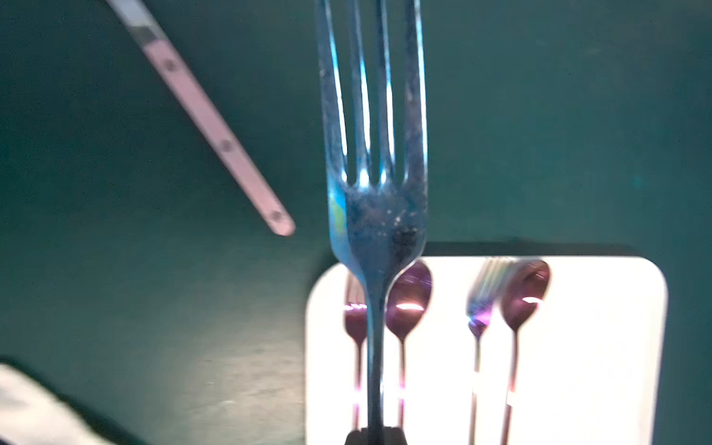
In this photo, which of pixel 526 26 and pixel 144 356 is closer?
pixel 144 356

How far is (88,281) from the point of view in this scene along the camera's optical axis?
0.193 metres

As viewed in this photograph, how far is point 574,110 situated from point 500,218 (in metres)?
0.105

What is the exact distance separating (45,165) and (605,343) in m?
0.420

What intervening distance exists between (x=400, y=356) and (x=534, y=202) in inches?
6.14

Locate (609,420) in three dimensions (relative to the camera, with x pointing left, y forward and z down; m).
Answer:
(-0.236, 0.262, 0.172)

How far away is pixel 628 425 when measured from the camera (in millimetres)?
266

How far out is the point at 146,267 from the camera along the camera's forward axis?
0.650 feet

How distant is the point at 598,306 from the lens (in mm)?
257

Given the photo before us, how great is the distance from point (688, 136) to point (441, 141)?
0.247 meters

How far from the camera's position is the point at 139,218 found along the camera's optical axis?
0.197 metres

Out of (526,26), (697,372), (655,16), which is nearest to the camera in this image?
(526,26)

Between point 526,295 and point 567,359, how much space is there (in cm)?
8.4

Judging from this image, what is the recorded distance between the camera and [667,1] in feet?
0.872

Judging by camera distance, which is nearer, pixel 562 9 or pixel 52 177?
pixel 52 177

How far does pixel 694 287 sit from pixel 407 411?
12.04 inches

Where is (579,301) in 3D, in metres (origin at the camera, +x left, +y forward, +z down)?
(-0.192, 0.253, 0.064)

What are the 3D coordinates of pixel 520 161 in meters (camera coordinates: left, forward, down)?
(-0.130, 0.243, -0.044)

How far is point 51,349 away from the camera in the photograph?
7.49 inches

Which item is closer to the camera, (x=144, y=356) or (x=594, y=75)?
(x=144, y=356)

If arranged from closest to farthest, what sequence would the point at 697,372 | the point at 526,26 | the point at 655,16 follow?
1. the point at 526,26
2. the point at 655,16
3. the point at 697,372

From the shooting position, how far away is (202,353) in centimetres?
20.4

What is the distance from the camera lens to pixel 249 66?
0.679 feet
